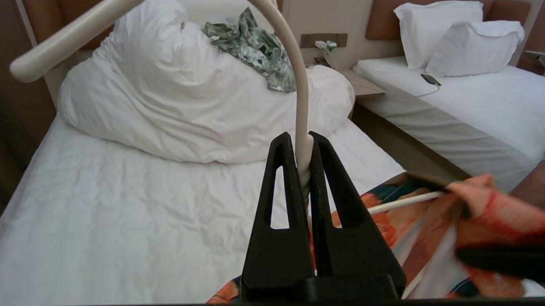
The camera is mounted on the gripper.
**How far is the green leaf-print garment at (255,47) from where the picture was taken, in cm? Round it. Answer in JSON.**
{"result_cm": 95}

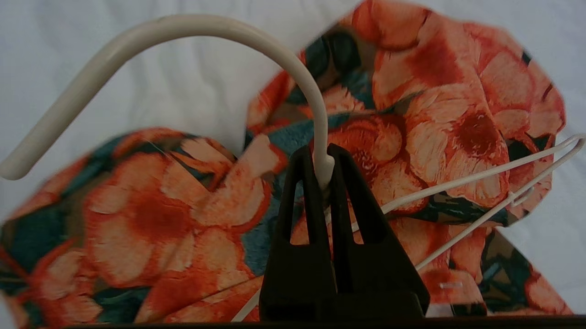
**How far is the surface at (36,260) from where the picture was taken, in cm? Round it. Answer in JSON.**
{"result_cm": 20}

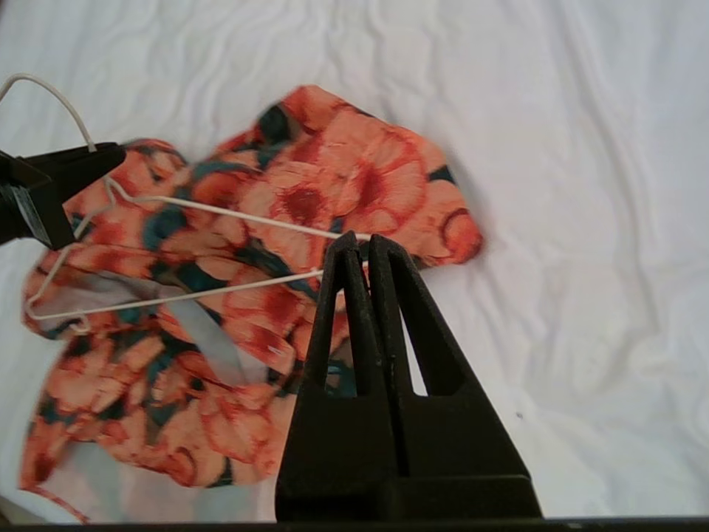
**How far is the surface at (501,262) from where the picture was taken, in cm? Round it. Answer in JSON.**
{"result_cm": 42}

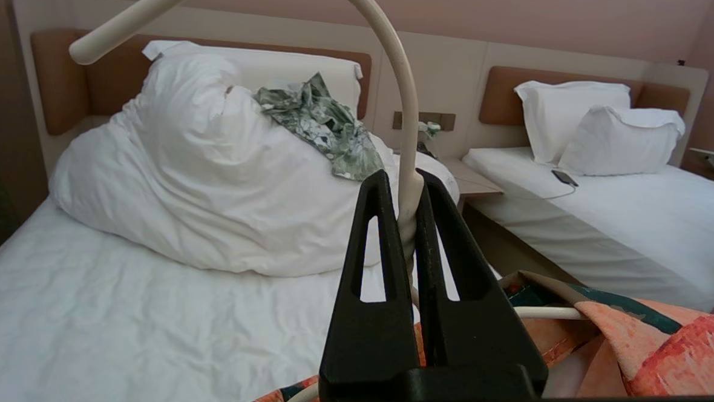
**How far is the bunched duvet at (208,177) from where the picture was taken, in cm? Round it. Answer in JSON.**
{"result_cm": 90}

